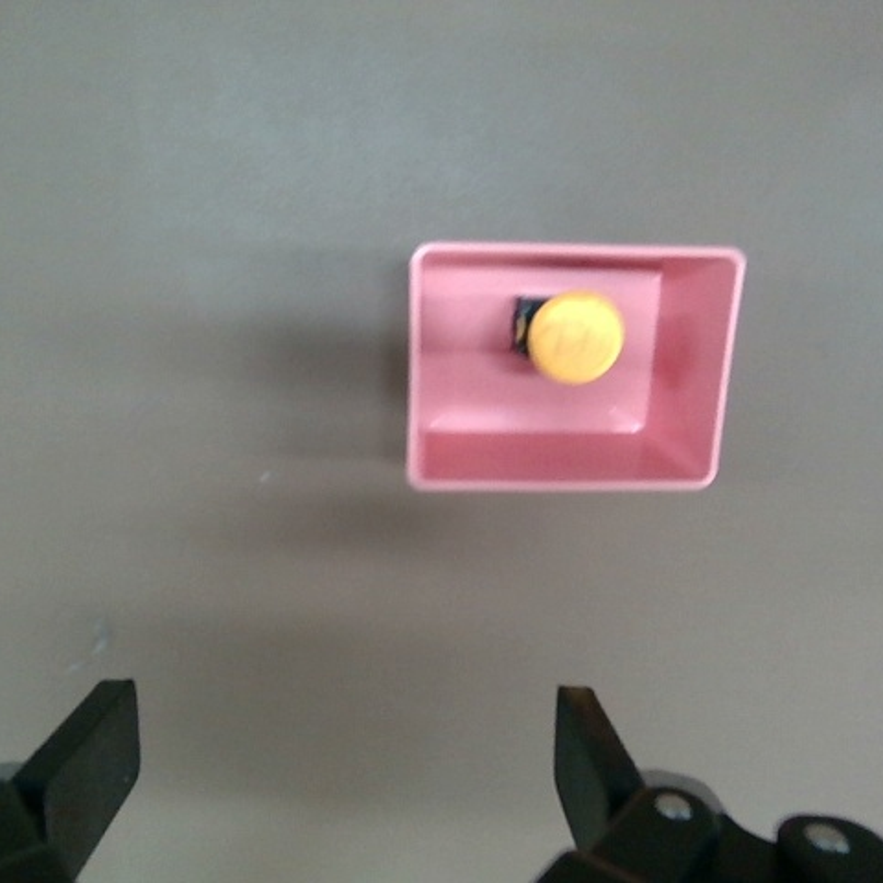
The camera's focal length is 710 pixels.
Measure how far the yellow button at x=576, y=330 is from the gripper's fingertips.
192 mm.

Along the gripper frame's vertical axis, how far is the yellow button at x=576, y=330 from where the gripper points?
Up: 91 mm.

